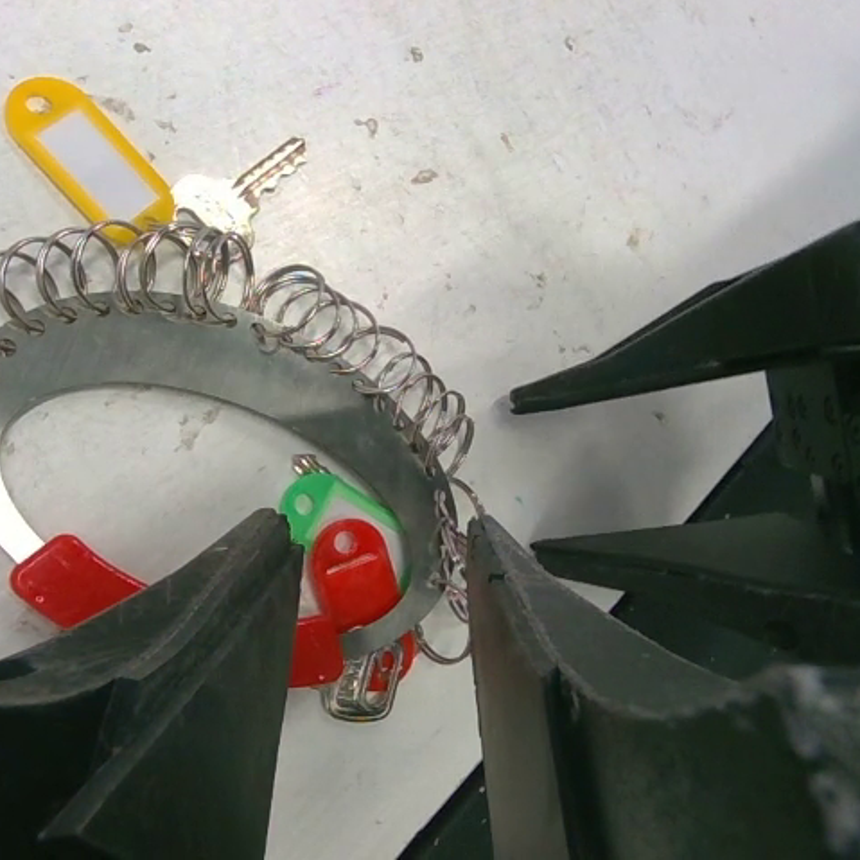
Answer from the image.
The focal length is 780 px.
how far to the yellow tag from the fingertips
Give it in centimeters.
13.4 cm
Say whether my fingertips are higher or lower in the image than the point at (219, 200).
lower
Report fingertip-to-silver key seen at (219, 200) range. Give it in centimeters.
11.5 cm
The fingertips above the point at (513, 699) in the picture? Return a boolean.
true
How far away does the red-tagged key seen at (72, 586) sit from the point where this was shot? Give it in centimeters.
17.5 cm
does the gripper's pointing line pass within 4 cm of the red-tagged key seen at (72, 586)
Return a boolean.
false
